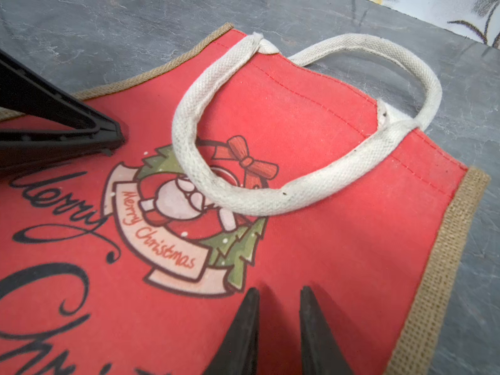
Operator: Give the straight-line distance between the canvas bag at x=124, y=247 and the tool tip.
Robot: 7.9 centimetres.
